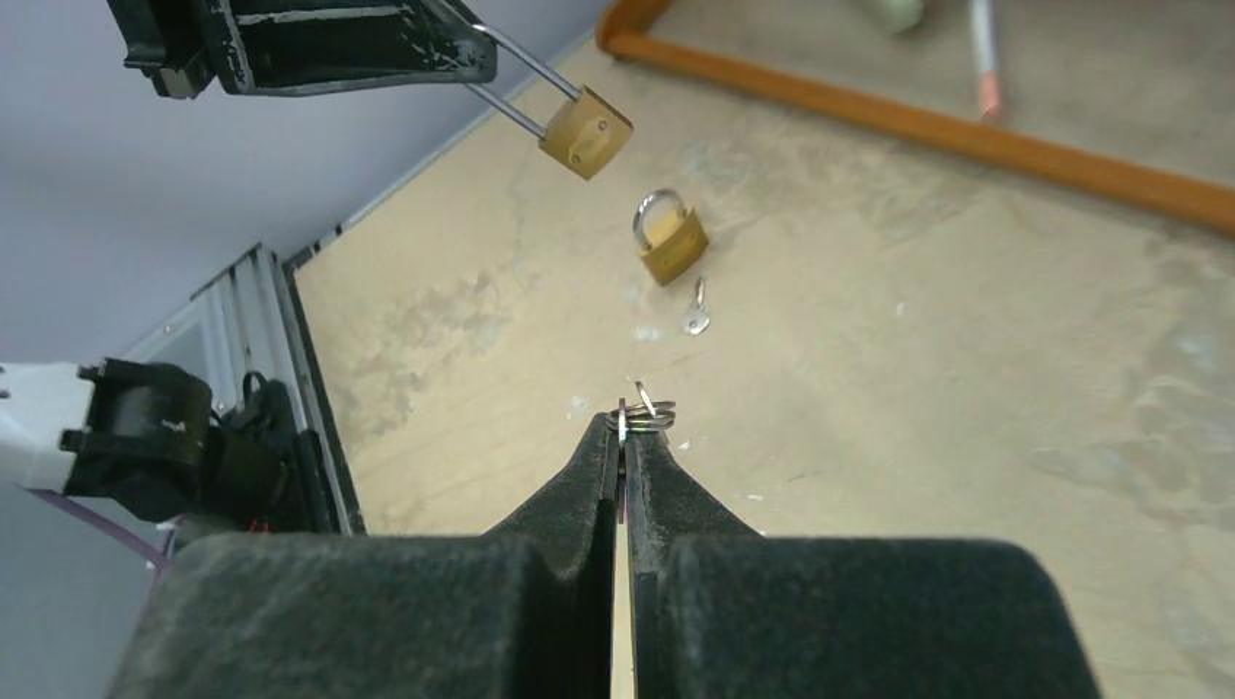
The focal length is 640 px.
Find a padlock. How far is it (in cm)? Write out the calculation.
Location: (675, 243)
Endpoints: (640, 251), (696, 213)
Span in pixels = √((696 − 640)² + (251 − 213)²) = 68 px
Actual span ≈ 4.6 cm
Distance from the camera = focal length × actual span ÷ span in pixels = 640 × 4.6 ÷ 68 = 43.3 cm
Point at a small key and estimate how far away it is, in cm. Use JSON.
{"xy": [696, 321], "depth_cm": 42.7}
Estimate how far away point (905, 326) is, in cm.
37.0
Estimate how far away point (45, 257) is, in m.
0.58
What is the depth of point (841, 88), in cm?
43.7
